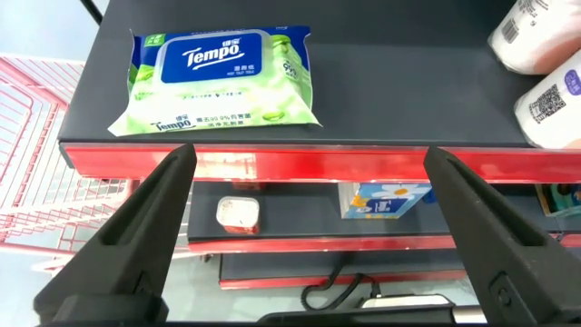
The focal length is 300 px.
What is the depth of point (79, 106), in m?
0.322
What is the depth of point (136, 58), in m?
0.321
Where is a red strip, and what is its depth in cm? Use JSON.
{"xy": [300, 163], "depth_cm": 32.4}
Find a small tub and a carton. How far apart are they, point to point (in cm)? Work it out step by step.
Small tub: pixel (238, 212), depth ≈ 66.8 cm
Carton: pixel (377, 197), depth ≈ 61.3 cm
Offset in the image plane ≈ 29.8 cm
Depth offset = 66.8 - 61.3 = 5.5 cm
Straight-line distance = √(offset in the image plane² + depth offset²) = √(29.8² + 5.5²) = 30.3 cm
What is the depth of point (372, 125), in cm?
33.9
